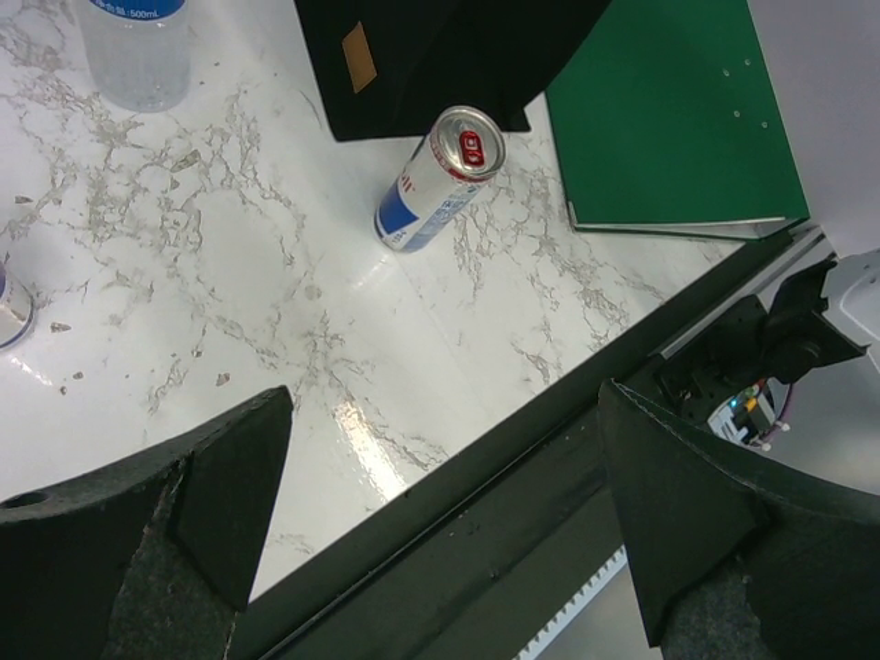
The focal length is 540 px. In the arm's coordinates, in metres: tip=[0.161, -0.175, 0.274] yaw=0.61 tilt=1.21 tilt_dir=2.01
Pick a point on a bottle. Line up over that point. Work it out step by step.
Bottle: at (135, 37)
Spot straight below the gripper: (294, 458)
Error right in the picture ~ -0.129 m
Error up in the picture ~ 0.248 m
Picture right, in the arm's axes = (cos(yaw), sin(yaw)) = (cos(0.61), sin(0.61)) = (0.820, 0.573)
Picture up, in the arm's axes = (-sin(yaw), cos(yaw)) = (-0.573, 0.820)
Move = error right * picture right + error up * picture up = -0.129 * (0.820, 0.573) + 0.248 * (-0.573, 0.820) = (-0.248, 0.129) m
Target = tip + move = (0.161, -0.175) + (-0.248, 0.129) = (-0.087, -0.046) m
Distance to move = sqrt((-0.248)**2 + 0.129**2) = 0.280 m
Lined up before moving (within 0.02 m)? 0.280 >= 0.02, so no
